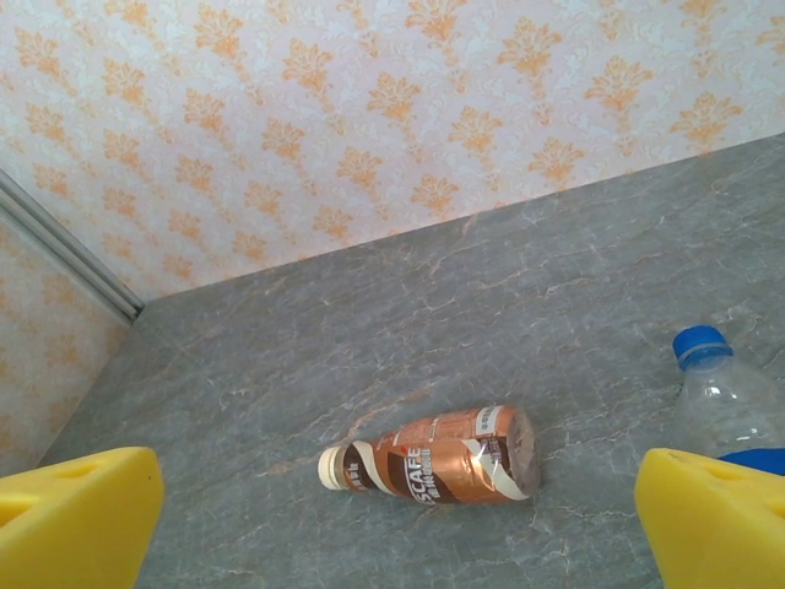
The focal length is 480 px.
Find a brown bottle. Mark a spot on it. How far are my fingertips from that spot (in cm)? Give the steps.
Where the fingertips would meet: pixel (399, 470), depth: about 9.3 cm
Brown bottle: pixel (470, 457), depth: about 29.4 cm
Ahead = object depth - fingertip depth = 29.4 - 9.3 = 20.1 cm
Right of the fingertips: about 4.4 cm
Down from the fingertips: about 6.7 cm
Straight-line distance = sqrt(ahead^2 + right^2 + down^2) = sqrt(20.1^2 + 4.4^2 + 6.7^2) = 21.6 cm
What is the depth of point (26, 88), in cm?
56.6
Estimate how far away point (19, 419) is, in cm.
65.0
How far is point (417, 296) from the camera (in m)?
0.512
